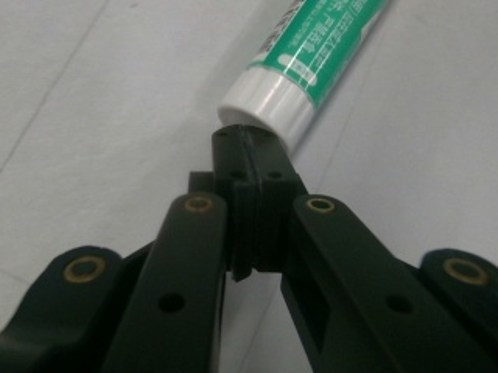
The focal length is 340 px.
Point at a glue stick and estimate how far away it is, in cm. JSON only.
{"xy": [274, 98], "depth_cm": 9.0}
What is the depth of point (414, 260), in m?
0.114
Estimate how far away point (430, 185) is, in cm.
11.8
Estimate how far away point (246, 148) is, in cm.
8.2
